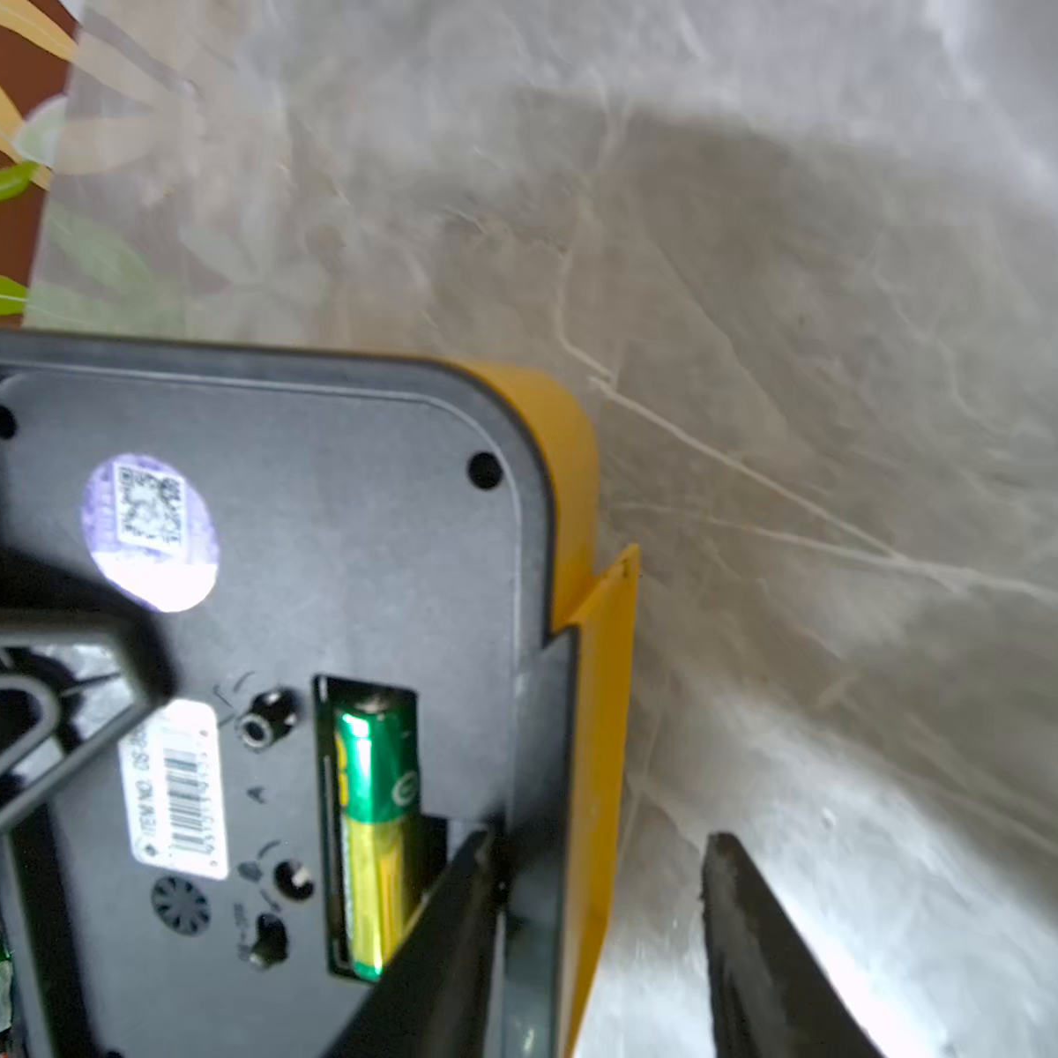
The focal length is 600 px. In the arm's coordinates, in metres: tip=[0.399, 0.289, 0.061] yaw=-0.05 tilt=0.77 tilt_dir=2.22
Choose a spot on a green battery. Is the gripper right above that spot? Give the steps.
Green battery: pixel (374, 721)
Spot straight below the gripper: (600, 866)
Error right in the image: about -0.023 m
Error up in the image: about 0.022 m
Image right, in the arm's axes = (cos(yaw), sin(yaw)) = (cos(-0.05), sin(-0.05)) = (0.999, -0.050)
Image up, in the arm's axes = (-sin(yaw), cos(yaw)) = (0.050, 0.999)
Move = error right * image right + error up * image up = -0.023 * (0.999, -0.050) + 0.022 * (0.050, 0.999) = (-0.022, 0.023) m
Goal = tip + move = (0.399, 0.289) + (-0.022, 0.023) = (0.377, 0.312) m
Length of the move = sqrt((-0.022)^2 + 0.023^2) = 0.032 m
Lined up (within 0.02 m)? 0.032 >= 0.02, so no
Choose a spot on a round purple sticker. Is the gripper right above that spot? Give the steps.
Round purple sticker: pixel (151, 538)
Spot straight below the gripper: (600, 866)
Error right in the image: about -0.052 m
Error up in the image: about 0.047 m
Image right, in the arm's axes = (cos(yaw), sin(yaw)) = (cos(-0.05), sin(-0.05)) = (0.999, -0.050)
Image up, in the arm's axes = (-sin(yaw), cos(yaw)) = (0.050, 0.999)
Move = error right * image right + error up * image up = -0.052 * (0.999, -0.050) + 0.047 * (0.050, 0.999) = (-0.050, 0.050) m
Goal = tip + move = (0.399, 0.289) + (-0.050, 0.050) = (0.349, 0.339) m
Length of the move = sqrt((-0.050)^2 + 0.050^2) = 0.071 m
Lined up (within 0.02 m)? 0.071 >= 0.02, so no
